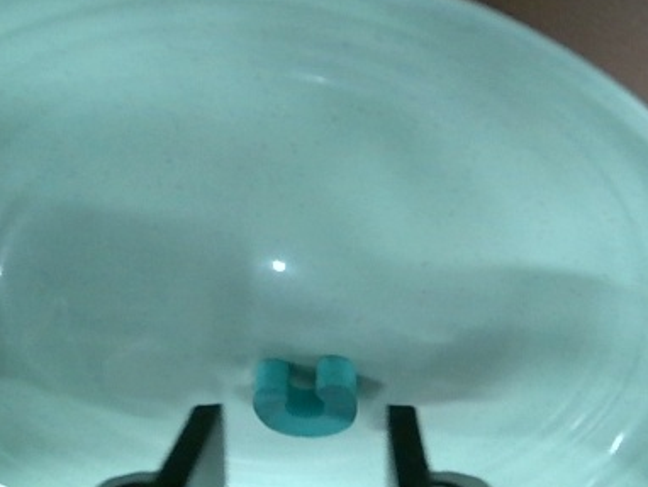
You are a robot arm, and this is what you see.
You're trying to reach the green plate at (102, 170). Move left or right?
left
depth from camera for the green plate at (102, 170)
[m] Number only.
0.119
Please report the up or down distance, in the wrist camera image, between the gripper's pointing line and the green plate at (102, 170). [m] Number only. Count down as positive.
-0.070
